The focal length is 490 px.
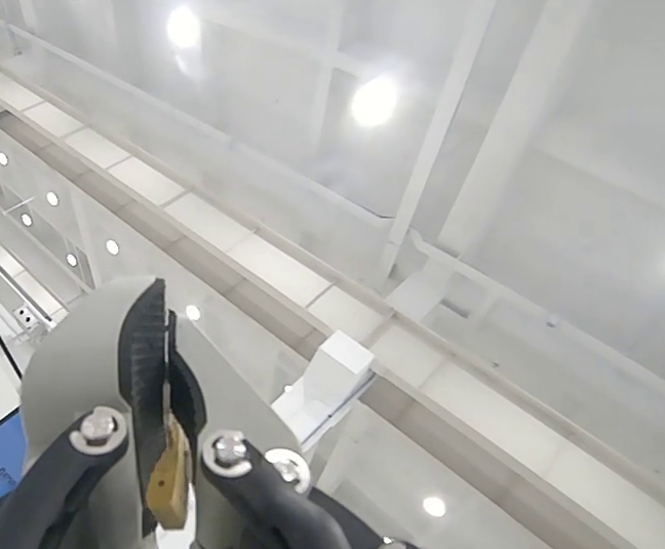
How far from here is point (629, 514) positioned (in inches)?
167.17

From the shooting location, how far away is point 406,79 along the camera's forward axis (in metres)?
4.153

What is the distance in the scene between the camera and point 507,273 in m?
4.677

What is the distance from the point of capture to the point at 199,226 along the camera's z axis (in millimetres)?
5627

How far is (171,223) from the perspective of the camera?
5.622m

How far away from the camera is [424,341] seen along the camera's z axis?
16.498 ft

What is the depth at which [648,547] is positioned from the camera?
162.54 inches

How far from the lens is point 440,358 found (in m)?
4.963

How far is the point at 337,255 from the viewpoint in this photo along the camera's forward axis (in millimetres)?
5675
